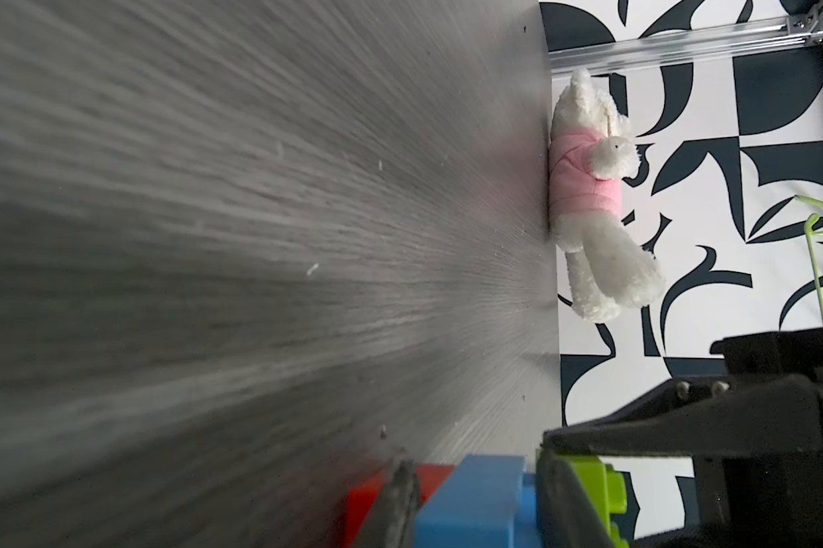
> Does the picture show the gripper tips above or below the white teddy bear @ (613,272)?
In the picture, the gripper tips are below the white teddy bear @ (613,272).
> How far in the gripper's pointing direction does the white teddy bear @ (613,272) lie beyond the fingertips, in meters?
Estimated 0.35 m.
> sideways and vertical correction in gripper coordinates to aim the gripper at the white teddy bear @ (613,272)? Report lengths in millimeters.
Shift 155 mm right and 162 mm down.
